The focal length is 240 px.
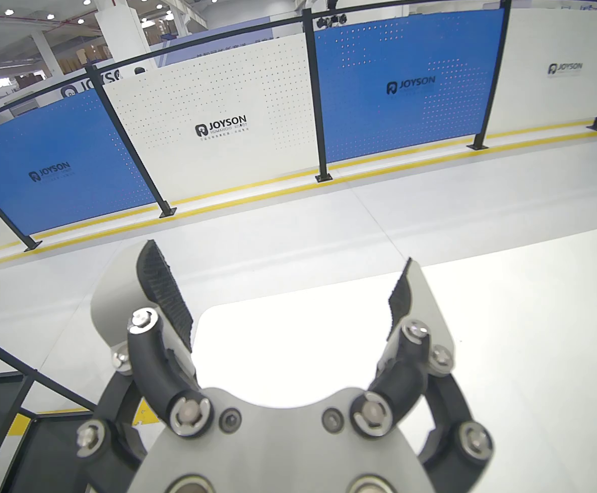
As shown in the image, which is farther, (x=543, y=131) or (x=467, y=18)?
(x=543, y=131)

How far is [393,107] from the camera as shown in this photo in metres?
1.937

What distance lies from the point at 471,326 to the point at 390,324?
0.401ft

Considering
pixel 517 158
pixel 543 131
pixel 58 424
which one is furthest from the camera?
pixel 543 131

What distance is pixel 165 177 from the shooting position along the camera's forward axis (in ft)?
6.714

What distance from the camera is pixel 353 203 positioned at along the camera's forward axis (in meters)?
1.804

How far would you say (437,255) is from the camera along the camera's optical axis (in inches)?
51.58

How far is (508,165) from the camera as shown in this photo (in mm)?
1856

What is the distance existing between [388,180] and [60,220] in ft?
9.842

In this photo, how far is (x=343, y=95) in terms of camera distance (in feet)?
6.010

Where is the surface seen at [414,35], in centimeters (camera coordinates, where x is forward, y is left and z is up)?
(165.0, -82.4, 149.2)

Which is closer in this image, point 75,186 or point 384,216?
point 384,216

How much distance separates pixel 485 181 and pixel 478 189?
5.59 inches

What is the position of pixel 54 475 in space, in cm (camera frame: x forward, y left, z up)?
(79.9, 101.1, -95.2)

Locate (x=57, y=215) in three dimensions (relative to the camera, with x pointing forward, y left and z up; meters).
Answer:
(2.064, 2.255, 0.294)

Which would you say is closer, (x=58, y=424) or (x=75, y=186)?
(x=58, y=424)

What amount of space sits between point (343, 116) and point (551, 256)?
1827 millimetres

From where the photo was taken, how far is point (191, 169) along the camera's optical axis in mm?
2034

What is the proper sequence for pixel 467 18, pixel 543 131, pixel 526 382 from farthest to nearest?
pixel 543 131 → pixel 467 18 → pixel 526 382

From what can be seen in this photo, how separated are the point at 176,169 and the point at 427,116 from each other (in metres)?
2.173

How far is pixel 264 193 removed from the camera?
210.4 cm

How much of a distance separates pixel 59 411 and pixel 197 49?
87.87 inches

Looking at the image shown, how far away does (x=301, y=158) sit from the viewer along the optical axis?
2.096 metres
